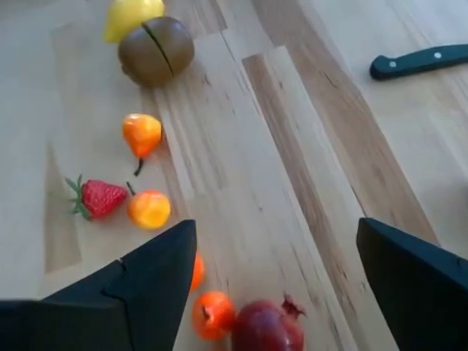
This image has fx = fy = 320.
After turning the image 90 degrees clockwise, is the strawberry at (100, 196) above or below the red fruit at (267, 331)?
above

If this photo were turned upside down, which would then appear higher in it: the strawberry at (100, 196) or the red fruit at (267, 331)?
the red fruit

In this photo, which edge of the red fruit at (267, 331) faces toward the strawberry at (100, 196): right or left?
left

